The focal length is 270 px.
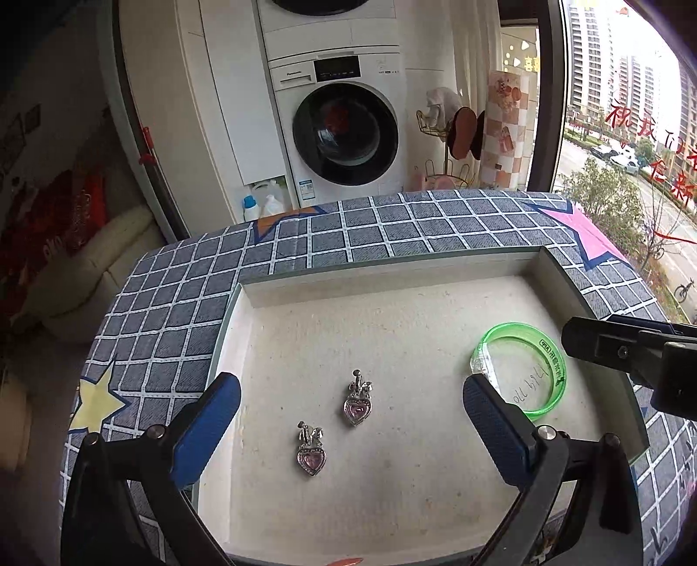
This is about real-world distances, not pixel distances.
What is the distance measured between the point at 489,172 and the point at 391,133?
0.422 m

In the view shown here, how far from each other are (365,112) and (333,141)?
0.702ft

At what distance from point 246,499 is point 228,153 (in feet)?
4.498

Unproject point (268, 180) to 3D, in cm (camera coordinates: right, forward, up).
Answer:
(-43.5, 126.9, 61.6)

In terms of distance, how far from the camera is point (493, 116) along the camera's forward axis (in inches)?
27.76

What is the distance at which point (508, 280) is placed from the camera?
231 millimetres

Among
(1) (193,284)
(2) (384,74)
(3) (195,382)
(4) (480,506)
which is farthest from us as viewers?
(2) (384,74)

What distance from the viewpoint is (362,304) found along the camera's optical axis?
0.761ft

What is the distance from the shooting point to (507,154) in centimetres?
76.8

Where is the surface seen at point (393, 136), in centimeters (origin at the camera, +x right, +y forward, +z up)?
(16.9, 94.6, 66.0)

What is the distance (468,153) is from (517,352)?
1.096 m

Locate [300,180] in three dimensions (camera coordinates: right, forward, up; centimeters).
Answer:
(-26.3, 127.4, 60.4)

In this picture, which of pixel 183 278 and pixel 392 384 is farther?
pixel 183 278

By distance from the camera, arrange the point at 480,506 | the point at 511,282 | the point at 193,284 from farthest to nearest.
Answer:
1. the point at 193,284
2. the point at 511,282
3. the point at 480,506

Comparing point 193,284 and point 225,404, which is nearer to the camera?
point 225,404

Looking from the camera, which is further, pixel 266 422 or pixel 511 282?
pixel 511 282

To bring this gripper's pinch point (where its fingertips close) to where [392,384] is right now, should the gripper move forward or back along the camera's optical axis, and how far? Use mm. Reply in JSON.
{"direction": "forward", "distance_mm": 48}

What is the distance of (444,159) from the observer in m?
1.194

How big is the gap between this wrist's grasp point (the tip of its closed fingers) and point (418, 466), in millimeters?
79

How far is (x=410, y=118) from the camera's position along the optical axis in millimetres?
1065

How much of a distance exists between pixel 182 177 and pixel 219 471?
1071mm

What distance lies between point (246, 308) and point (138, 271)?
27.9 centimetres

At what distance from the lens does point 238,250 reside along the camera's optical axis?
32.4 cm

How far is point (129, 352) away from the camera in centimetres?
22.7

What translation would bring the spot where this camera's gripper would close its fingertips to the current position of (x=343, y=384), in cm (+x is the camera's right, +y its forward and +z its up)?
(-0.6, 5.3, -2.6)

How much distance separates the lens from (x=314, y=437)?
0.153 meters

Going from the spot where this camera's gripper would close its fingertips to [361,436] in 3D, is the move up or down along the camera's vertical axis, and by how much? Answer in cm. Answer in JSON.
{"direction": "down", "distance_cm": 5.3}
